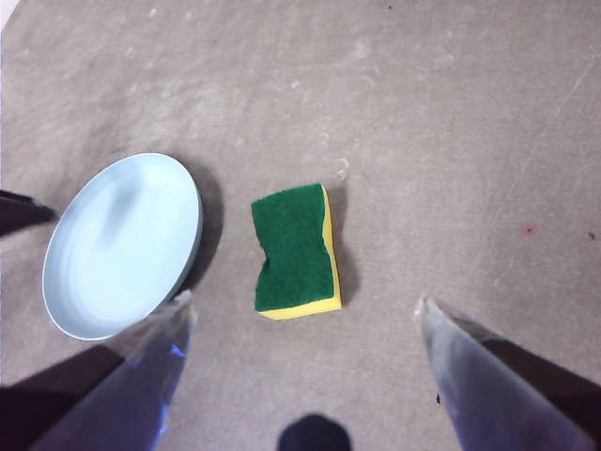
Question: Tell me how much farther the gripper must advance to line up with the sponge at (297, 286).
A) 396mm
B) 258mm
C) 168mm
Answer: C

Question: How far left or right of the fingertips is the sponge at (297, 286)?
Answer: Left: 8mm.

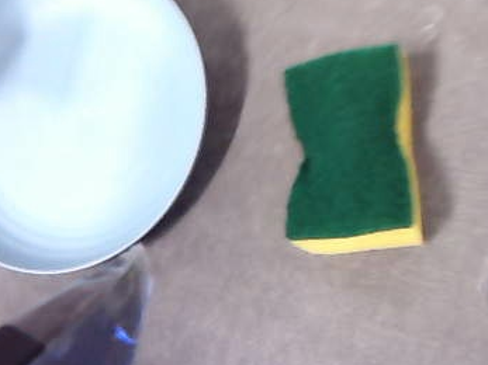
Question: Tell me how much farther the gripper must advance to line up with the sponge at (356, 195).
A) 41mm
B) 161mm
C) 81mm
D) 320mm
Answer: B

Question: How far left or right of the fingertips is the plate at (59, 146)?
A) left: 179mm
B) right: 179mm
Answer: A

